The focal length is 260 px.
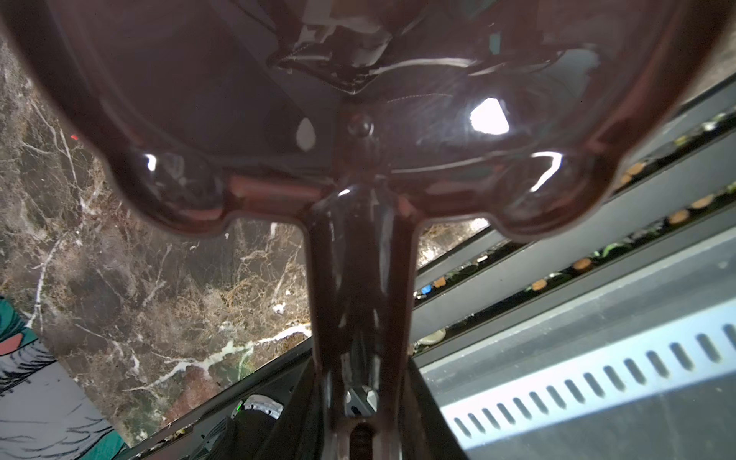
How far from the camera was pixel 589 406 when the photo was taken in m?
0.160

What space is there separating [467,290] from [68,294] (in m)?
0.407

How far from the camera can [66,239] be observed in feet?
0.848

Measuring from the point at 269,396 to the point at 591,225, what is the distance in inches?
10.31

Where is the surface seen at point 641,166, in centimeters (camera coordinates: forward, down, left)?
(12.7, -2.6, -13.8)

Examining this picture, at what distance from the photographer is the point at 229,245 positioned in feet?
0.671

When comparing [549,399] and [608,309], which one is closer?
[608,309]

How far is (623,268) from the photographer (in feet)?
0.452

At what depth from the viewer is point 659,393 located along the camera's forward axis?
0.147m

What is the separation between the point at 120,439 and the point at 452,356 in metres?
0.506

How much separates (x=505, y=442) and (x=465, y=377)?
0.055 m

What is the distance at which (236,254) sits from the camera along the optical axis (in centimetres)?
20.5

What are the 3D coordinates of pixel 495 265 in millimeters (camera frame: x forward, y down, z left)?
(156, 24, -82)

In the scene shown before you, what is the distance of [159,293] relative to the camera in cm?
24.1

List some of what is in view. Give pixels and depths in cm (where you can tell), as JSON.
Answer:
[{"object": "table", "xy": [139, 279], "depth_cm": 24.5}, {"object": "dustpan", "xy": [239, 100]}]

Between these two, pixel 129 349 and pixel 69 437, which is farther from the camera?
pixel 69 437

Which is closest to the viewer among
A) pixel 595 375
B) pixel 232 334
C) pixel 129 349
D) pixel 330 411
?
pixel 330 411

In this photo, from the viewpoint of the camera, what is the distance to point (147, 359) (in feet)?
0.901
